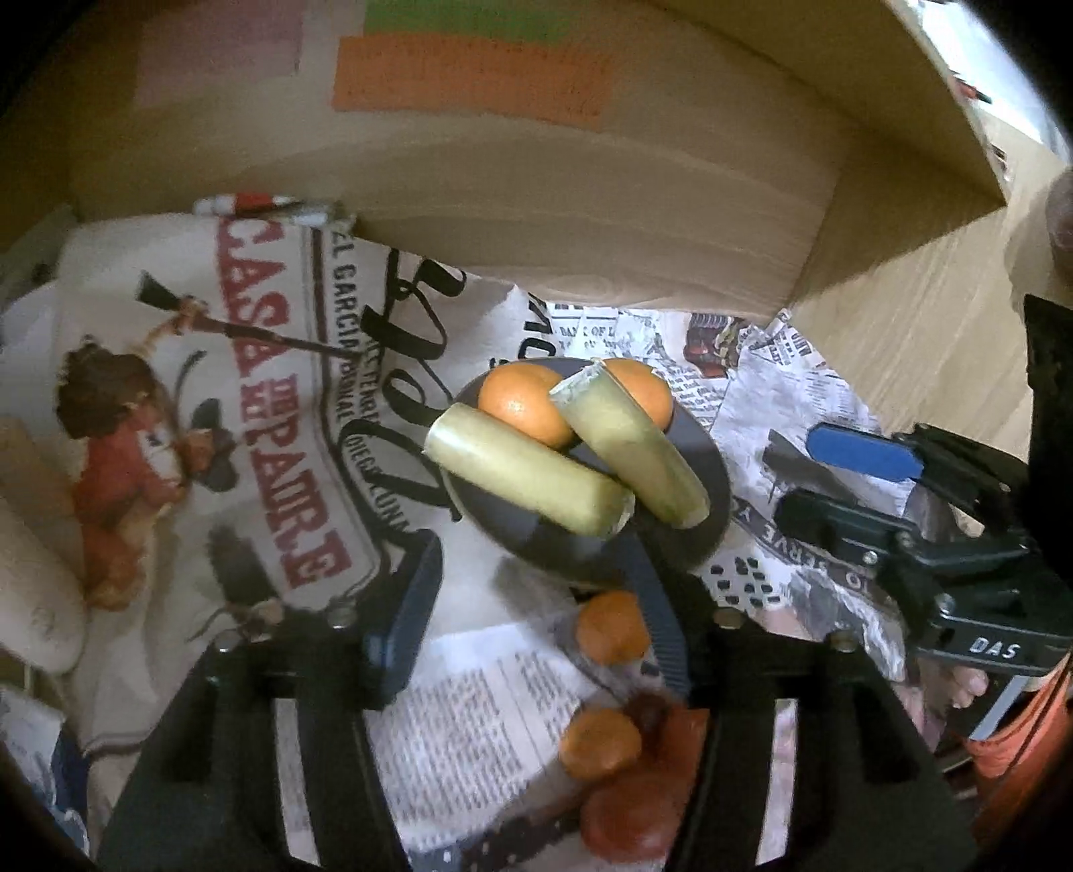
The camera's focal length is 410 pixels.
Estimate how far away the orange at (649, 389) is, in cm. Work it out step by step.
Physical size: about 5.0 cm
Endpoints: (622, 358), (671, 415)
Size in pixels = sqrt((671 - 622)^2 + (415 - 358)^2) = 75 px
Distance from the camera = focal length * physical size / size in pixels = 410 * 5.0 / 75 = 27.3 cm
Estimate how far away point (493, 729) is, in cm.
14.8
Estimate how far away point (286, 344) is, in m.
0.197
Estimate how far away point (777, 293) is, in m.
0.436
